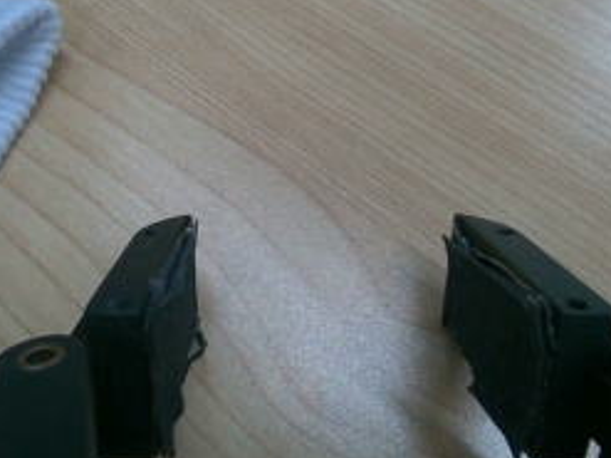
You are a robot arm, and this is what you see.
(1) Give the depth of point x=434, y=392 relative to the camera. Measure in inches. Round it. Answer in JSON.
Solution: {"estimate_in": 4}
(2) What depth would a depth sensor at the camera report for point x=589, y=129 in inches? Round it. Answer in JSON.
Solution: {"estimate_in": 5}
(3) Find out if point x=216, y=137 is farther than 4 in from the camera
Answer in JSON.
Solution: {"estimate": true}
